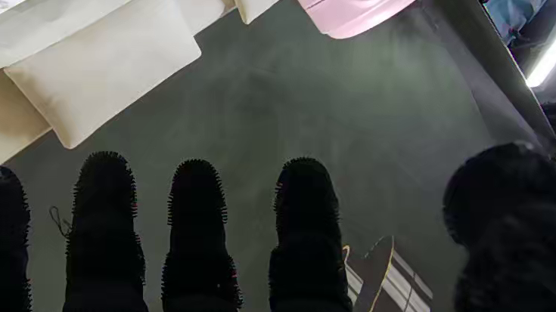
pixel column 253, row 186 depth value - 0.759m
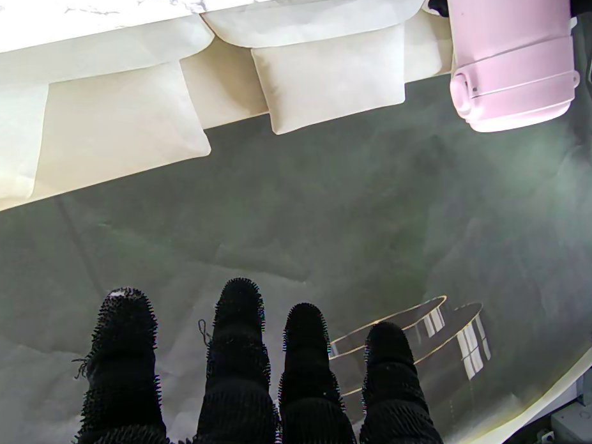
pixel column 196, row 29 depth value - 0.555m
